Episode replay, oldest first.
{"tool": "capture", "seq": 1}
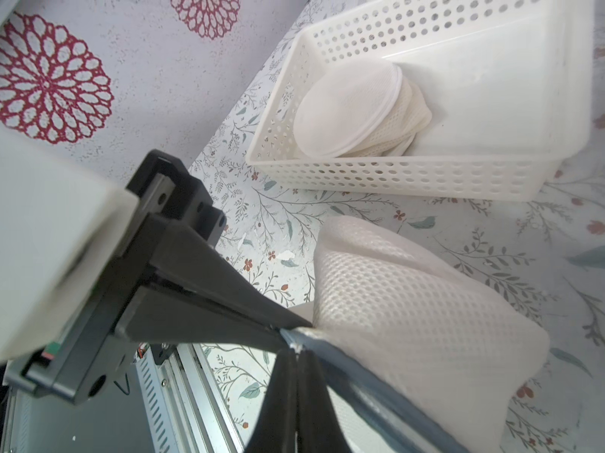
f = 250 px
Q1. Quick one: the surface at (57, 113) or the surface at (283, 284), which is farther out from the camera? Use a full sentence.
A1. Looking at the surface at (283, 284) and the surface at (57, 113), the one further back is the surface at (57, 113).

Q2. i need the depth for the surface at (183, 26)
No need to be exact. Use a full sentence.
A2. The depth of the surface at (183, 26) is 56 centimetres.

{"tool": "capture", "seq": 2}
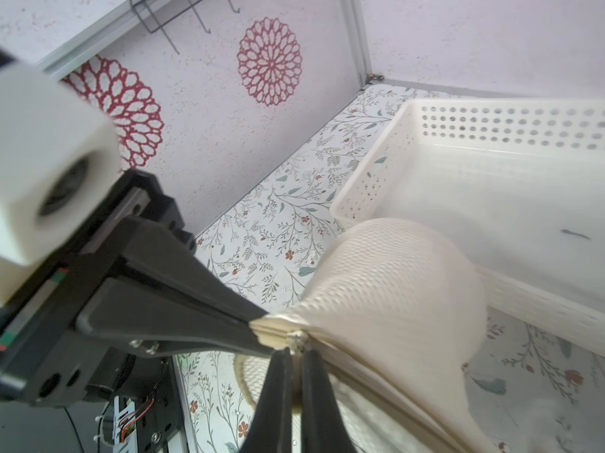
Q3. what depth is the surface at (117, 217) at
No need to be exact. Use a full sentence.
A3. The camera is separated from the surface at (117, 217) by 12 centimetres.

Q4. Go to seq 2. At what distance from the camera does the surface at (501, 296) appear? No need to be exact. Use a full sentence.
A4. In camera coordinates, the surface at (501, 296) has a depth of 27 centimetres.

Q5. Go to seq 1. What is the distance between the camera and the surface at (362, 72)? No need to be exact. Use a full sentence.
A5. Relative to the camera, the surface at (362, 72) sits at a depth of 34 centimetres.

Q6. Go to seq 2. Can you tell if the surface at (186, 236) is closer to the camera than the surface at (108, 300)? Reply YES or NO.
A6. NO.

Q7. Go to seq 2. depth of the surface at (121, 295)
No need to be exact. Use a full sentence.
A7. Seen from the camera, the surface at (121, 295) lies at a depth of 10 centimetres.

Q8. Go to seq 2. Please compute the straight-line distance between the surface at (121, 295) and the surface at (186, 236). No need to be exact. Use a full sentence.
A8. The straight-line distance between the surface at (121, 295) and the surface at (186, 236) is 5 centimetres.

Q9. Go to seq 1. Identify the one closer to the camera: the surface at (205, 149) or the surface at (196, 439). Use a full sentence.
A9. Comparing the surface at (205, 149) and the surface at (196, 439), the smaller distance from the camera belongs to the surface at (196, 439).

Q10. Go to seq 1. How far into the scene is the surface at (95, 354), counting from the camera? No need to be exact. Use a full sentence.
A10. The estimated depth of the surface at (95, 354) from the camera is 9 centimetres.

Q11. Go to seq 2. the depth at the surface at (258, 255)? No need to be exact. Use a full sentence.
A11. Along the camera's viewing axis, the surface at (258, 255) is 49 centimetres out.

